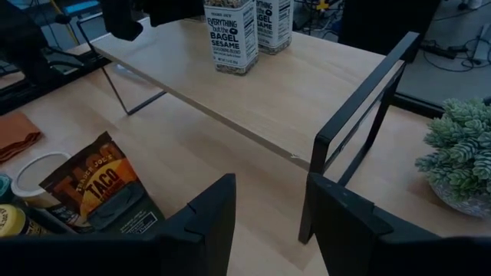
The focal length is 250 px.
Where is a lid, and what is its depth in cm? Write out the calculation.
Pixel: (40, 168)
Edge pixels: (21, 196), (53, 153)
Apparent size = sqrt((53 - 21)^2 + (196 - 153)^2) = 54 px
Real size: about 5.3 cm
Depth = focal length * real size / apparent size = 250 * 5.3 / 54 = 24.5 cm
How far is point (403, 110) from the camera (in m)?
0.453
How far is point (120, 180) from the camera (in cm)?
30.3
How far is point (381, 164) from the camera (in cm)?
37.3
